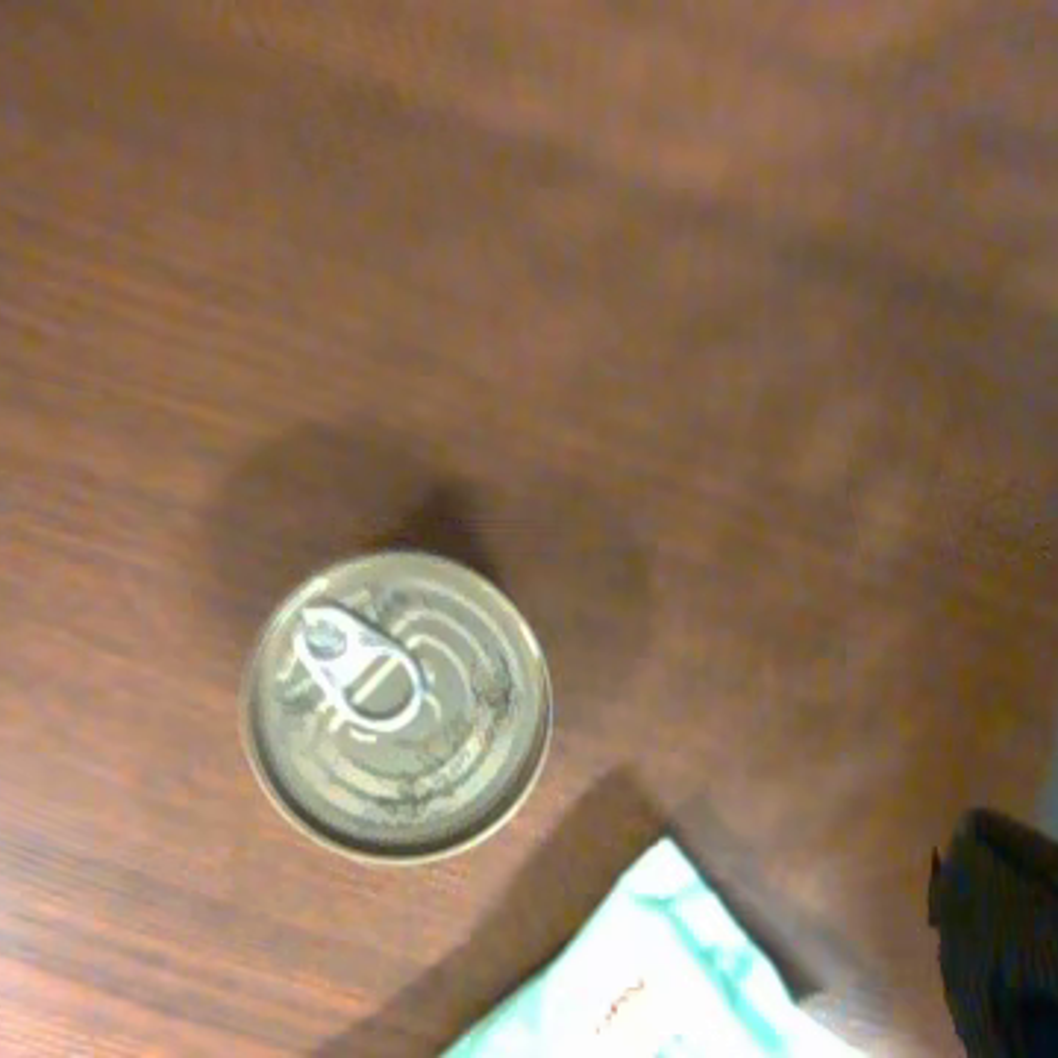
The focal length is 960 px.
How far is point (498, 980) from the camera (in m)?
0.269
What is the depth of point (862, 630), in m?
0.271
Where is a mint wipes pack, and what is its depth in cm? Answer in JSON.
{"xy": [662, 985], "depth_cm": 24.4}
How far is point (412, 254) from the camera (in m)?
0.270
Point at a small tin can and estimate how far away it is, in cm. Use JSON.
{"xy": [395, 686], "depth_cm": 23.7}
